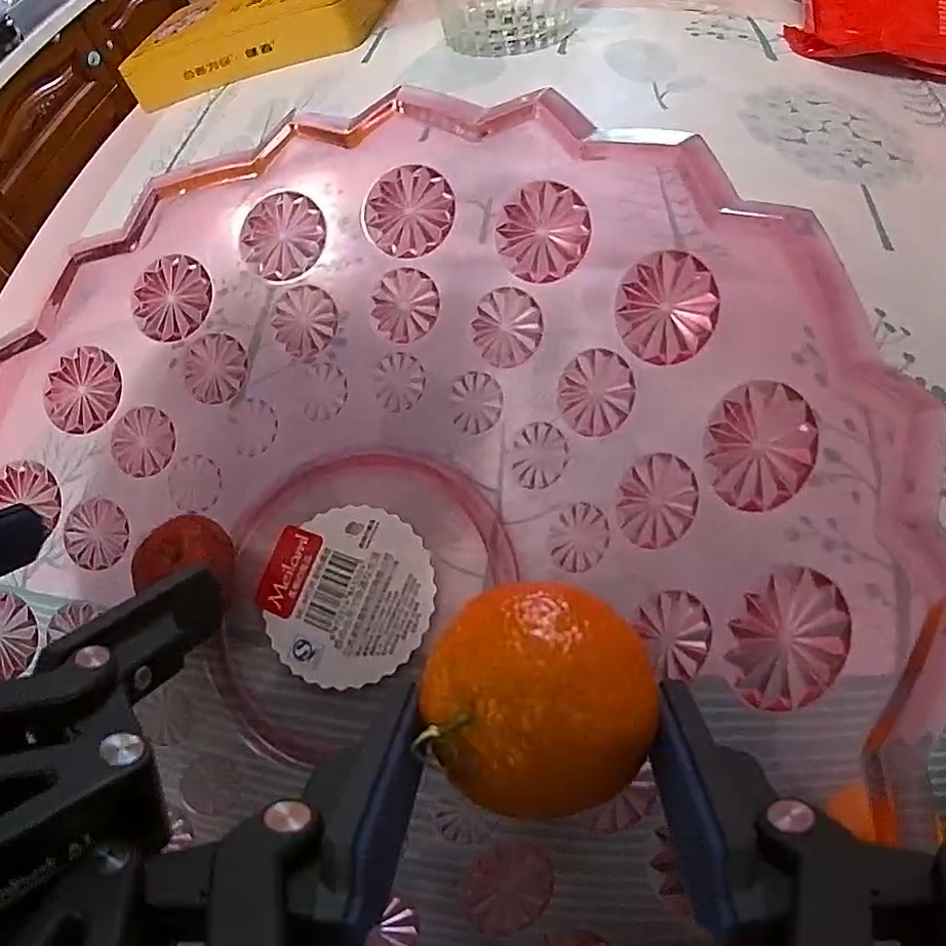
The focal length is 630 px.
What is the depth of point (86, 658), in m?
0.088
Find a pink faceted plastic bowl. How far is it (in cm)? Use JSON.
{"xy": [737, 236], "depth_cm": 12.9}
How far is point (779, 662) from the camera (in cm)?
11.7
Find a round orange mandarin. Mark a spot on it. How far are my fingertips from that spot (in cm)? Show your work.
Where the fingertips would meet: at (541, 706), depth ≈ 12.9 cm
Round orange mandarin: at (541, 697), depth ≈ 9.9 cm
Forward = object depth - fingertip depth = 9.9 - 12.9 = -3.0 cm
Right of the fingertips ≈ 0.0 cm
Down from the fingertips ≈ -1.0 cm
Total distance = √(forward² + right² + down²) = √((-3.0)² + 0.0² + (-1.0)²) = 3.2 cm
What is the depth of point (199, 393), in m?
0.183
